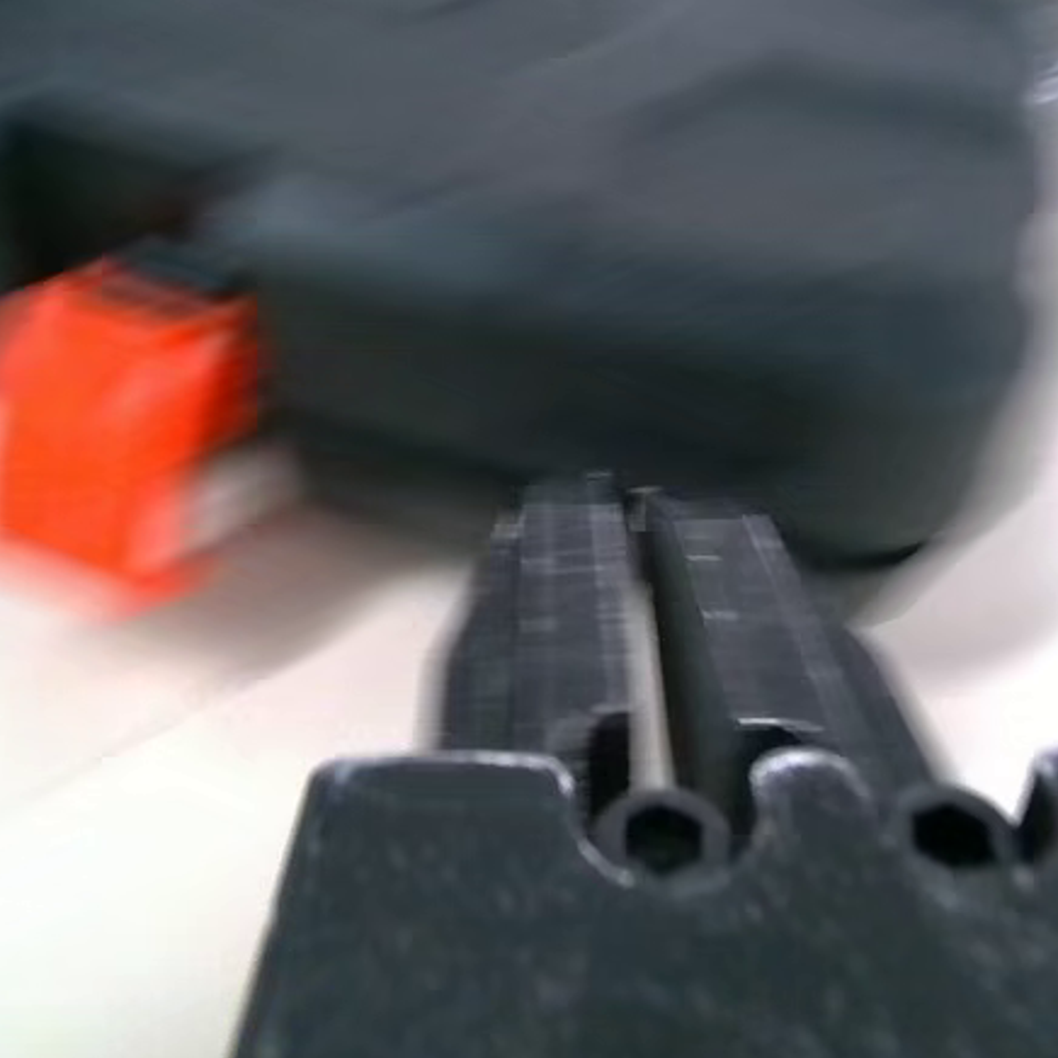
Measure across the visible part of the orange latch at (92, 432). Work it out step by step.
Actual size ≈ 4.4 cm
Edge pixels: (49, 572), (142, 271)
Size in pixels = √((142 - 49)² + (572 - 271)²) = 315 px
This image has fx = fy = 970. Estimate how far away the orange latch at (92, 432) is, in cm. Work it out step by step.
Distance from the camera = focal length × actual size / size in pixels = 970 × 4.4 / 315 = 13.5 cm
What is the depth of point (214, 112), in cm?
13.6
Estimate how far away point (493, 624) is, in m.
0.077
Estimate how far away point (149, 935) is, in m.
0.122
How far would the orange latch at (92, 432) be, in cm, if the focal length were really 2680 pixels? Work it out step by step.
Distance from the camera = focal length × actual size / size in pixels = 2680 × 4.4 / 315 = 37.4 cm
